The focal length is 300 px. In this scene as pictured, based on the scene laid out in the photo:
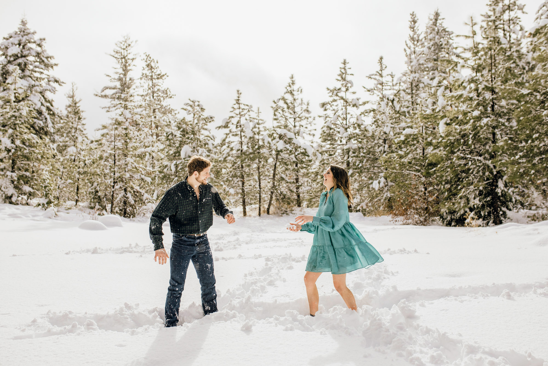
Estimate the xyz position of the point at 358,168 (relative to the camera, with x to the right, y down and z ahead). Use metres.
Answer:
(6.02, -0.99, 21.50)

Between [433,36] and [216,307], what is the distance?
34152 mm

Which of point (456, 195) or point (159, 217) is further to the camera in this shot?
point (456, 195)

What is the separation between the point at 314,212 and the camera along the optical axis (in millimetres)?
21688

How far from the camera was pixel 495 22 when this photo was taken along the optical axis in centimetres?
1188

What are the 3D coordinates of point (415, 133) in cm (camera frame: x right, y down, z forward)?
(718, -253, 1538)

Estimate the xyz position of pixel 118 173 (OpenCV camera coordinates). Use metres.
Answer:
(-8.86, -0.53, 17.25)

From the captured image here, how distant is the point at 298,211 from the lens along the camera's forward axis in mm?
23359

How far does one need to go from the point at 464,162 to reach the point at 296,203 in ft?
46.1

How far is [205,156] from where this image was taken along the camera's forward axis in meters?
21.0

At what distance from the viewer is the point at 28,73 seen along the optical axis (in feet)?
66.3

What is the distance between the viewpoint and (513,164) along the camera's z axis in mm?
10414

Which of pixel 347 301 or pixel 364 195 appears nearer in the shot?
pixel 347 301

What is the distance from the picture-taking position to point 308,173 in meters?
25.1

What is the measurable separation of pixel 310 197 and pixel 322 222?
21.8 metres

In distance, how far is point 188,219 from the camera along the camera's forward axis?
136 inches

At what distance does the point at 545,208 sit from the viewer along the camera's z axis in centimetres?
1167

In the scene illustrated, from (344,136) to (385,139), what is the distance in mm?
2966

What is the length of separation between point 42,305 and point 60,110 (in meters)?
23.4

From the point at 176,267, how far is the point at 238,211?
22601 millimetres

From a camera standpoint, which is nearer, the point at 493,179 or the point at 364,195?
the point at 493,179

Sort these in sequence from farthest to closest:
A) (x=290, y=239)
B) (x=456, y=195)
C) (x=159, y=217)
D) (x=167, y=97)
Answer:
(x=167, y=97)
(x=456, y=195)
(x=290, y=239)
(x=159, y=217)

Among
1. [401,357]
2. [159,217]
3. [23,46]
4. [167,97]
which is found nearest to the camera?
[401,357]
